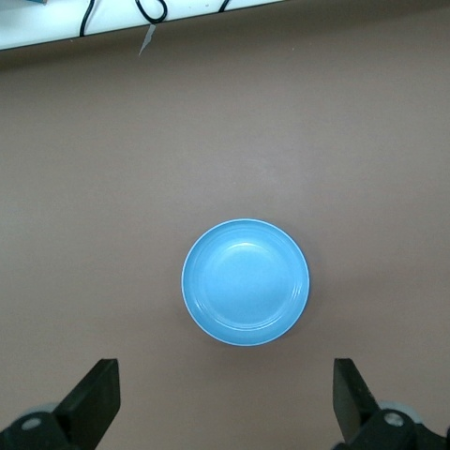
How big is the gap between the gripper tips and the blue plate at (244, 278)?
About 41.3cm from the blue plate at (244, 278).

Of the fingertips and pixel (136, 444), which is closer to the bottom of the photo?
Pixel (136, 444) is nearer the bottom of the photo than the fingertips.

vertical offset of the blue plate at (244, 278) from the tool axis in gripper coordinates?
Move 5.3cm down.

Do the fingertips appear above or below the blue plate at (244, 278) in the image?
The fingertips appear below the blue plate at (244, 278) in the image.

